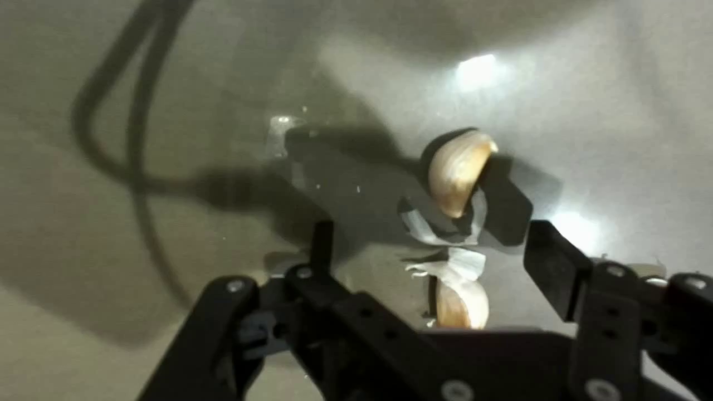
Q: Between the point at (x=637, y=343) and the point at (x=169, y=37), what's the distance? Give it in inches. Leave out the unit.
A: 5.9
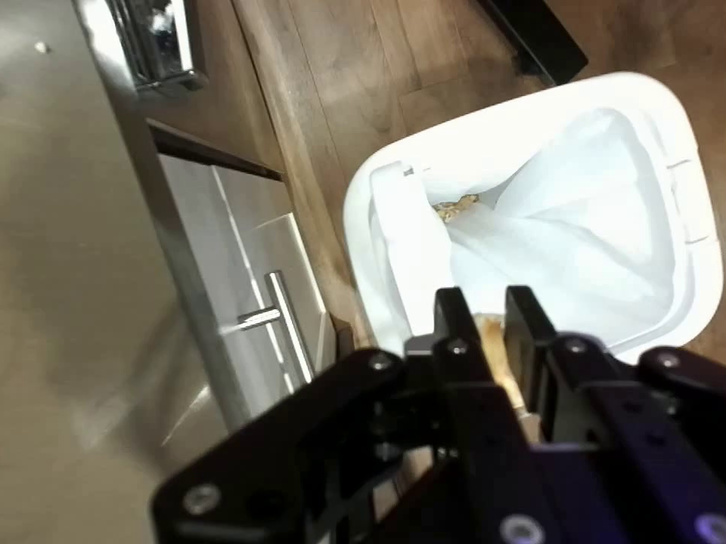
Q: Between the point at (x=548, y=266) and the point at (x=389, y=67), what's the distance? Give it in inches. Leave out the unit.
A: 22.3
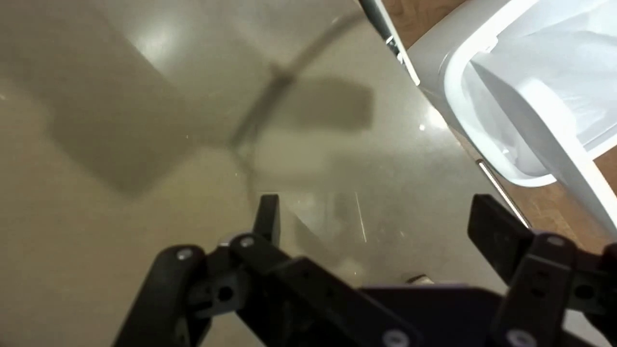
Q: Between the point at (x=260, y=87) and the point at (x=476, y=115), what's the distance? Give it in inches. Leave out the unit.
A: 17.6
